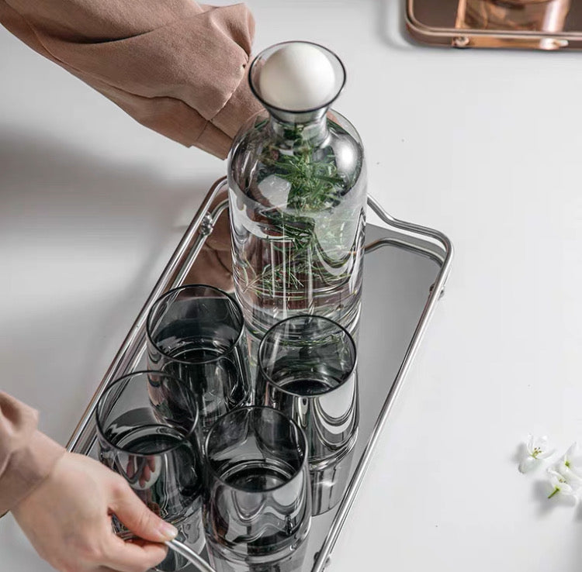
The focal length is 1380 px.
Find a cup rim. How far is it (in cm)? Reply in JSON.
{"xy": [275, 412], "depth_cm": 90.9}
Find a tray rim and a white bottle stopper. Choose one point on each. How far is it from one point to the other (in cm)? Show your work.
Tray rim: pixel (185, 263), depth ≈ 113.9 cm
White bottle stopper: pixel (297, 77), depth ≈ 89.8 cm
Difference across the image ≈ 14.9 cm
Depth difference = 113.9 − 89.8 = 24.1 cm
Straight-line distance = √(difference across the image² + depth difference²) = √(14.9² + 24.1²) = 28.3 cm
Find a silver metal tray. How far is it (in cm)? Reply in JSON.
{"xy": [381, 330], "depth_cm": 109.7}
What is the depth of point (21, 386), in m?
1.07
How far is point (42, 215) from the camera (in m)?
1.18
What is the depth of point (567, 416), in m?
1.05
